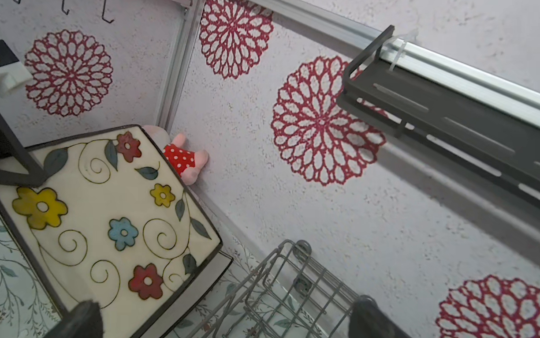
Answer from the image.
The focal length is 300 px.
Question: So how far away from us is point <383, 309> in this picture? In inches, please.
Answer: approx. 20.9 inches

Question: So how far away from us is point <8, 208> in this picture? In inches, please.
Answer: approx. 9.5 inches

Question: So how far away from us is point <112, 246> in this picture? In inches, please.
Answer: approx. 11.6 inches

